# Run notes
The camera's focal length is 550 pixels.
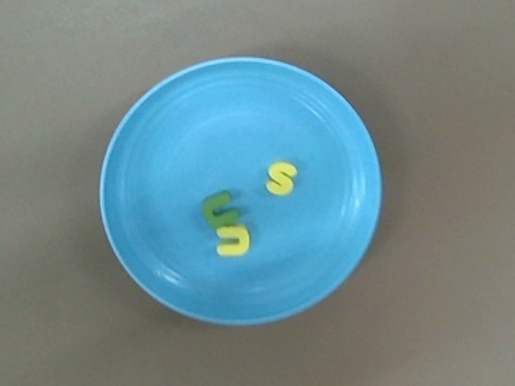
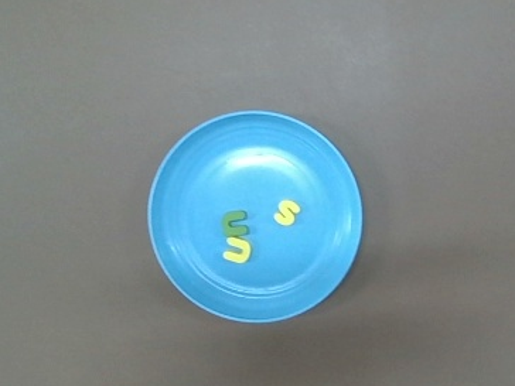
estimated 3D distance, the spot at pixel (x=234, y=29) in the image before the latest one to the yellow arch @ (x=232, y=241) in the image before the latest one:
15cm.
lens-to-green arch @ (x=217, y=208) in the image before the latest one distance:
41cm.
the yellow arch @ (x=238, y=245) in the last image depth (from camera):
53cm.
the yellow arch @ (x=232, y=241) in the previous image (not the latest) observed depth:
42cm.
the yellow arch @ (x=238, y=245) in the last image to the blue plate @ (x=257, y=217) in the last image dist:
3cm.
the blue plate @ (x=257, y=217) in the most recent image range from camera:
53cm.
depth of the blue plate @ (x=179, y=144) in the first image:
40cm.
